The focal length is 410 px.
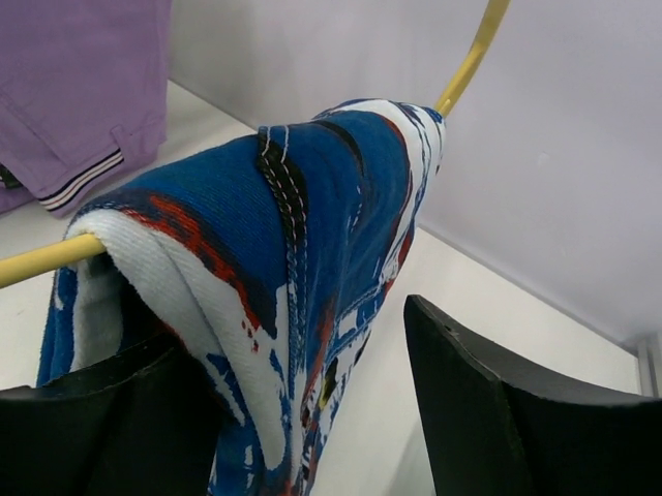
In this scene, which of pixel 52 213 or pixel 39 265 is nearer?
pixel 39 265

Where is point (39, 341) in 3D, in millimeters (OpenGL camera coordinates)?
(-262, -81, -360)

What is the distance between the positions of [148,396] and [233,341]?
2.6cm

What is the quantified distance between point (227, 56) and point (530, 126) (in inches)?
18.71

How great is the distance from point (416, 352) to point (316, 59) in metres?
0.554

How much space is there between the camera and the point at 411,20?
50.1cm

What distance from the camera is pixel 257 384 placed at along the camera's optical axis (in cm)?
10.8

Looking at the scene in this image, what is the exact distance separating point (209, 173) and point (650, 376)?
0.650 m

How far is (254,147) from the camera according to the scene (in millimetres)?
119

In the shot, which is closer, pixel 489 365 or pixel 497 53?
pixel 489 365

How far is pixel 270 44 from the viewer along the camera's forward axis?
0.609 metres

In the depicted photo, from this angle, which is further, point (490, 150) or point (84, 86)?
point (490, 150)

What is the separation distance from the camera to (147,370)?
0.081 metres

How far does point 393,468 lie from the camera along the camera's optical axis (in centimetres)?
37.3

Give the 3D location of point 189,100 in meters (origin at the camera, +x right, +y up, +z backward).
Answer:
(-0.240, 0.256, -0.684)

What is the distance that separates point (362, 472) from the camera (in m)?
0.363

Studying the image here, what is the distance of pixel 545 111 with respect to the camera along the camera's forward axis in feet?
1.590
